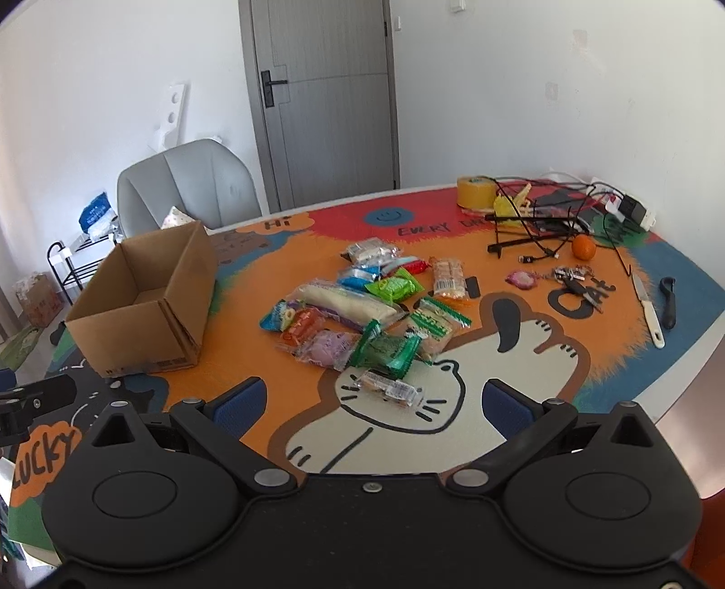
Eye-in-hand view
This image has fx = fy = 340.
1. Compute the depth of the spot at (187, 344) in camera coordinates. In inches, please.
12.7 in.
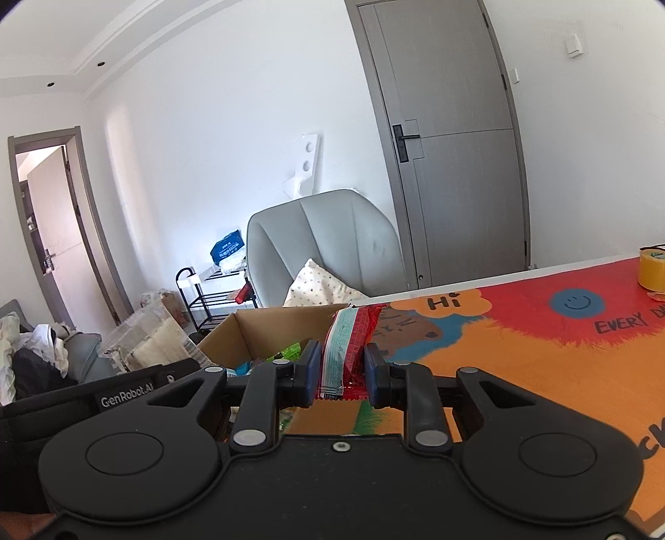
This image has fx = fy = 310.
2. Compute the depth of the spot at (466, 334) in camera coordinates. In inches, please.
15.0 in.
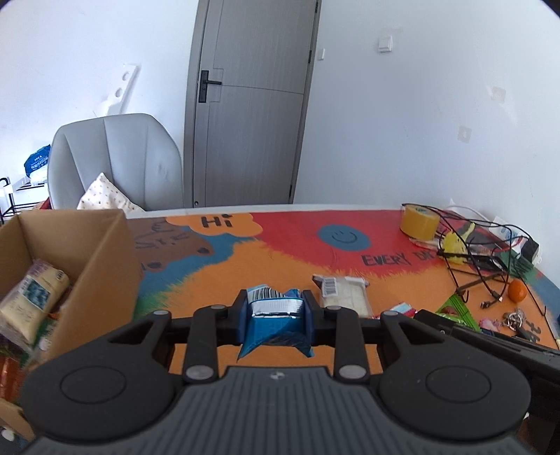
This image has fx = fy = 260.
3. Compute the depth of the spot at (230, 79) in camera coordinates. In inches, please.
59.4 in.
